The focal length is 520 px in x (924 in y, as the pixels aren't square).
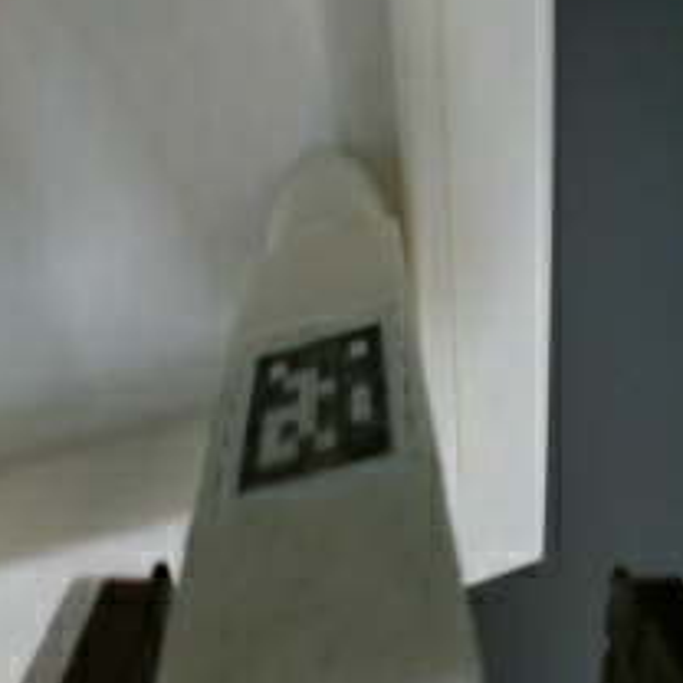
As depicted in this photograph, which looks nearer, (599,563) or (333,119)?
(333,119)

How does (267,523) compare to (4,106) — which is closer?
(267,523)

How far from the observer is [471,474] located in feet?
0.391

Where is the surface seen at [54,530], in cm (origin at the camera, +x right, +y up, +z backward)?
(-6.8, -2.5, -12.5)

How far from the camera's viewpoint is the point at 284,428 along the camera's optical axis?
7.1 cm

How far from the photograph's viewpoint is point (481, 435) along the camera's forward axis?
116mm

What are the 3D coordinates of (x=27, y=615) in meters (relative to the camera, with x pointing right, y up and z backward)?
(-0.074, -0.036, -0.125)

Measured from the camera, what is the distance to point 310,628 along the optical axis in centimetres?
5.2

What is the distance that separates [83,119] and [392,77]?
70 millimetres

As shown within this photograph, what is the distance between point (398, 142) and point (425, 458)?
0.228 ft

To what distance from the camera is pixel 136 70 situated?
0.383 ft

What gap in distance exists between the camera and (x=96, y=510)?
12.6cm

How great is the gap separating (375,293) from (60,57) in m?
0.079

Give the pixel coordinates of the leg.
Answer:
[320,402]

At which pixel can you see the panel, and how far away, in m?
(116, 205), 0.125 m

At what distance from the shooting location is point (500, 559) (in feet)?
0.416

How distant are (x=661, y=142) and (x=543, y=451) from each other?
5.6 centimetres

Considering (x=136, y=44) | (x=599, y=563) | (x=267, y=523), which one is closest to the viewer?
(x=267, y=523)

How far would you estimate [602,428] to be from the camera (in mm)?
153
